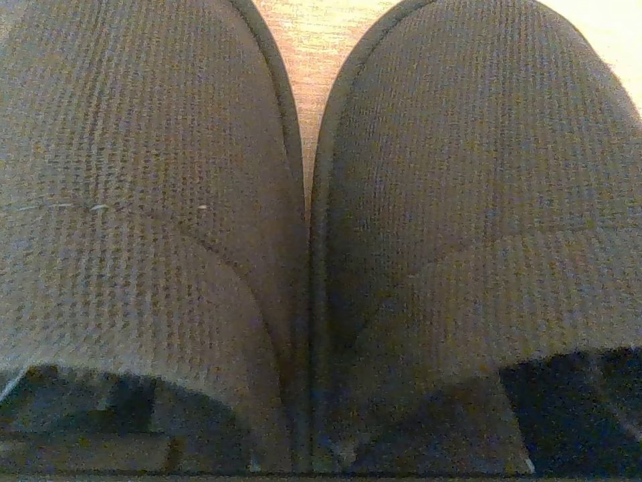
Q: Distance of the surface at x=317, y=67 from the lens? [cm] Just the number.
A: 14.6
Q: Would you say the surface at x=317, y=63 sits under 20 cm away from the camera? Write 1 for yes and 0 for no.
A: 1
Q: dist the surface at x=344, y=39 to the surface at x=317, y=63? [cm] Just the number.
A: 1.3
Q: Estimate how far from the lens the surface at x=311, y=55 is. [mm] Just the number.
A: 146
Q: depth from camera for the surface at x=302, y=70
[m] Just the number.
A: 0.145
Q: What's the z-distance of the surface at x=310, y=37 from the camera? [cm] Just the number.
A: 14.7
